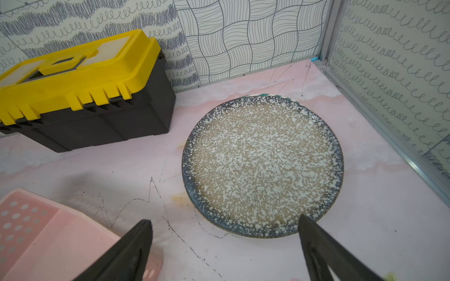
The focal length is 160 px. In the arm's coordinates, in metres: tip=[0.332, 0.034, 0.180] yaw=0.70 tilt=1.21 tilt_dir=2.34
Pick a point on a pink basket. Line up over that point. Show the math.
Pink basket: pixel (54, 241)
Going straight down, the gripper lands at: (246, 263)
Error right in the picture: about -0.344 m
Error up in the picture: about 0.032 m
Picture right, in the arm's axes = (cos(yaw), sin(yaw)) = (cos(0.70), sin(0.70)) = (0.765, 0.644)
Picture up, in the arm's axes = (-sin(yaw), cos(yaw)) = (-0.644, 0.765)
Move = error right * picture right + error up * picture up = -0.344 * (0.765, 0.644) + 0.032 * (-0.644, 0.765) = (-0.284, -0.197) m
New position = tip + move = (0.332, 0.034) + (-0.284, -0.197) = (0.048, -0.163) m
Distance to move = sqrt((-0.284)^2 + (-0.197)^2) = 0.346 m
Lined up before the move (within 0.02 m)? 0.346 >= 0.02, so no
